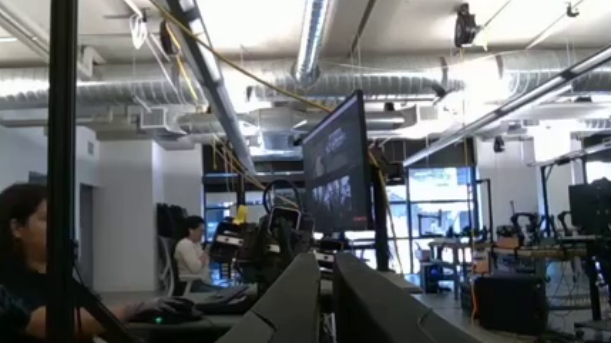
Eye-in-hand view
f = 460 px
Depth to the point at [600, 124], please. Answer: Around 215.4in
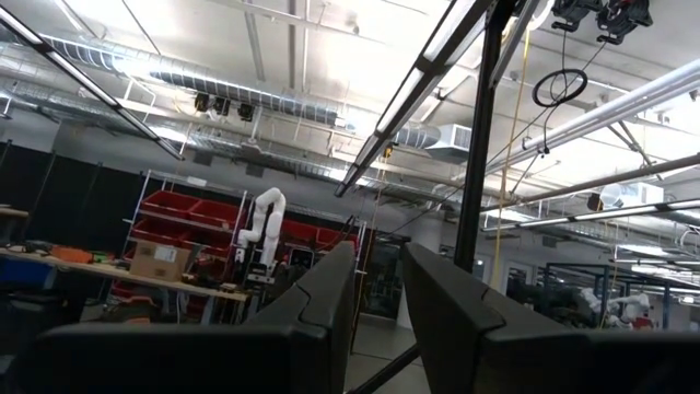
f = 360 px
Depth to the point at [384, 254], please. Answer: Around 218.1in
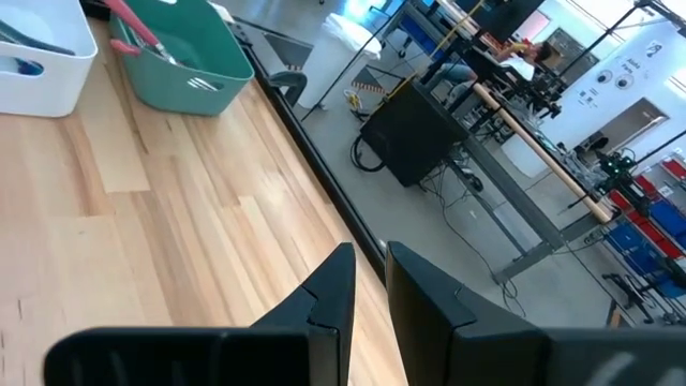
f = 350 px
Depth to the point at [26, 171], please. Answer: Around 11.9in
